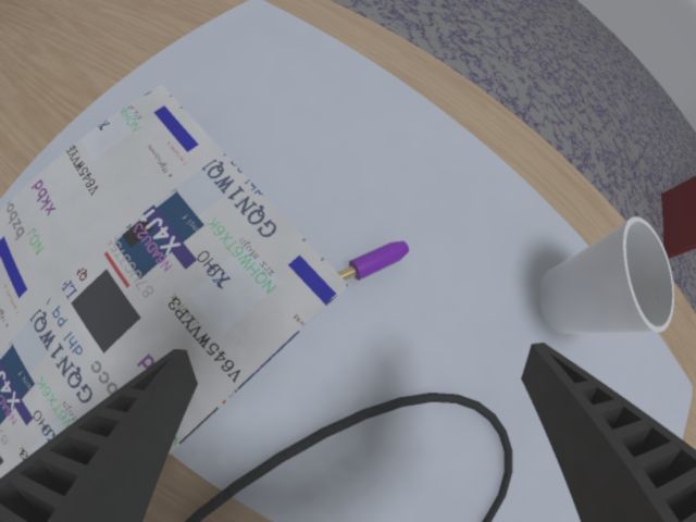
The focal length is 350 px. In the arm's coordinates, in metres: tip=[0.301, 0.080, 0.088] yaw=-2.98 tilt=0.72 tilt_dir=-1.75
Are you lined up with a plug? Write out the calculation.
Plug: at (375, 260)
Where the gripper would land, going straight down: (317, 368)
Gap right in the picture ≈ 0.028 m
Gap up in the picture ≈ 0.054 m
Picture right, in the arm's axes = (cos(yaw), sin(yaw)) = (cos(-2.98), sin(-2.98)) = (-0.987, -0.161)
Picture up, in the arm's axes = (-sin(yaw), cos(yaw)) = (0.161, -0.987)
Move = gap right × picture right + gap up × picture up = 0.028 × (-0.987, -0.161) + 0.054 × (0.161, -0.987) = (-0.019, -0.058) m
Goal = tip + move = (0.301, 0.080) + (-0.019, -0.058) = (0.282, 0.022) m
Length of the move = √((-0.019)² + (-0.058)²) = 0.061 m
Lined up (within 0.02 m)? 0.061 ≥ 0.02, so no
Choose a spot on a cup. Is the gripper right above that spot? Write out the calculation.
Cup: at (606, 285)
Where the gripper would land, going straight down: (317, 368)
Gap right in the picture ≈ 0.144 m
Gap up in the picture ≈ 0.032 m
Picture right, in the arm's axes = (cos(yaw), sin(yaw)) = (cos(-2.98), sin(-2.98)) = (-0.987, -0.161)
Picture up, in the arm's axes = (-sin(yaw), cos(yaw)) = (0.161, -0.987)
Move = gap right × picture right + gap up × picture up = 0.144 × (-0.987, -0.161) + 0.032 × (0.161, -0.987) = (-0.137, -0.055) m
Goal = tip + move = (0.301, 0.080) + (-0.137, -0.055) = (0.164, 0.025) m
Length of the move = √((-0.137)² + (-0.055)²) = 0.148 m
Lined up (within 0.02 m)? 0.148 ≥ 0.02, so no
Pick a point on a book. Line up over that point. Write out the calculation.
Book: at (143, 274)
Where the gripper would land, going straight down: (317, 368)
Gap right in the picture ≈ -0.086 m
Gap up in the picture ≈ 0.038 m
Picture right, in the arm's axes = (cos(yaw), sin(yaw)) = (cos(-2.98), sin(-2.98)) = (-0.987, -0.161)
Picture up, in the arm's axes = (-sin(yaw), cos(yaw)) = (0.161, -0.987)
Move = gap right × picture right + gap up × picture up = -0.086 × (-0.987, -0.161) + 0.038 × (0.161, -0.987) = (0.091, -0.024) m
Goal = tip + move = (0.301, 0.080) + (0.091, -0.024) = (0.392, 0.056) m
Length of the move = √(0.091² + (-0.024)²) = 0.094 m
Lined up before moving (within 0.02 m)? 0.094 ≥ 0.02, so no
